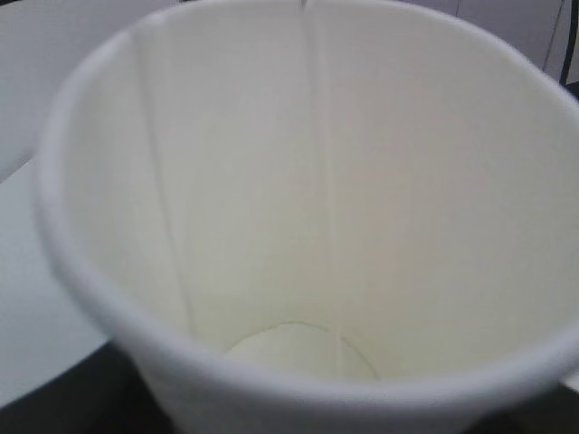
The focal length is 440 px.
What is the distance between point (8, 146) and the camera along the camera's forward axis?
1.845 ft

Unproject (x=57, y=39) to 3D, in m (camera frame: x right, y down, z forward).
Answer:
(-0.316, -0.222, 0.611)

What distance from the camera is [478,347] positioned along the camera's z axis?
0.290ft

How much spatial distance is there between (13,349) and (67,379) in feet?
1.047

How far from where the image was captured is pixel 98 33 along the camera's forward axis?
653 millimetres

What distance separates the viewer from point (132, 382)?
7.5 centimetres

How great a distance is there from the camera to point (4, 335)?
34.5 cm

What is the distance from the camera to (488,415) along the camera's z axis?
0.067m

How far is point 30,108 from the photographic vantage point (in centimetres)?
59.3

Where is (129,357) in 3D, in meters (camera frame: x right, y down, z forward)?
(-0.030, 0.029, 0.083)

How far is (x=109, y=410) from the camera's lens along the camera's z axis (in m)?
0.067

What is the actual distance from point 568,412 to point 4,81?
0.655 m

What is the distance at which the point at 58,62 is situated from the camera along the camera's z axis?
0.620m

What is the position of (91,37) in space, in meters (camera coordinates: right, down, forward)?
(-0.286, -0.239, 0.649)
